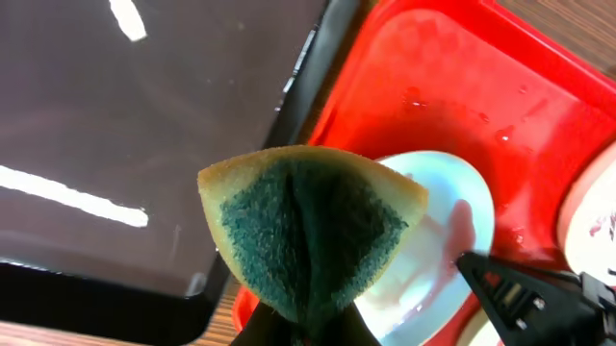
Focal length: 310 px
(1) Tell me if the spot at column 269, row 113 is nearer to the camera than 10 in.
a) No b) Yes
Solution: b)
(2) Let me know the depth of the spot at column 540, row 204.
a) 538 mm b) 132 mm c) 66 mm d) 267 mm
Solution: d)
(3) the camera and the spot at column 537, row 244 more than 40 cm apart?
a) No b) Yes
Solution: a)
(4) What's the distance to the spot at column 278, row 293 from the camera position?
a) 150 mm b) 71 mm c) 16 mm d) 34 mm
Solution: b)
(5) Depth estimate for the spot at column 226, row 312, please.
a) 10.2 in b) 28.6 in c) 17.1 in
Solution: a)
